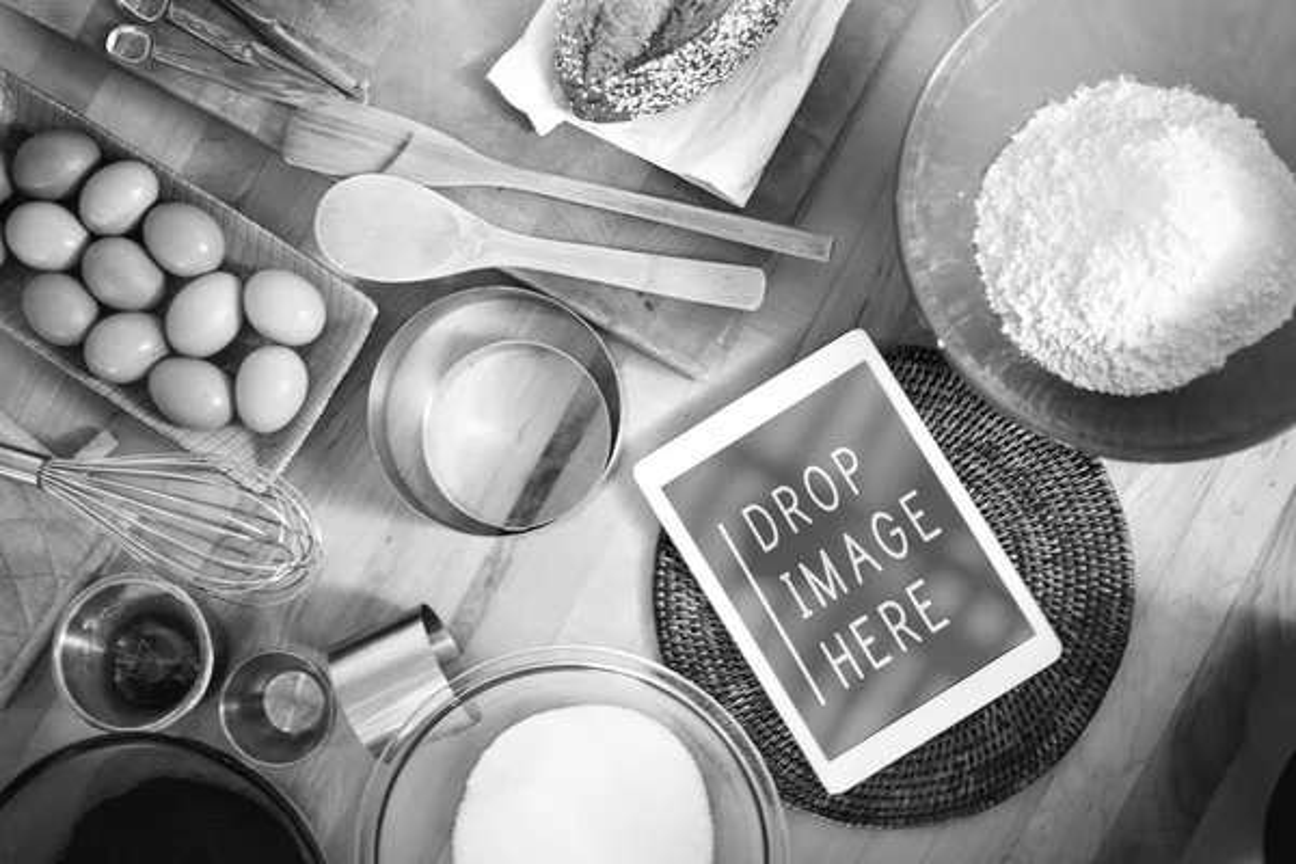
the digital tablet range from camera (meters): 1.050
camera-to-woven rattan placemat distance (meters): 1.037
distance camera to the round cake pan at (495, 411) (meters): 1.071
distance camera to the metal baking tin at (454, 346) (meters): 1.066
true distance the round cake pan at (495, 411) to the wooden spatula at (461, 165) (meters): 0.154
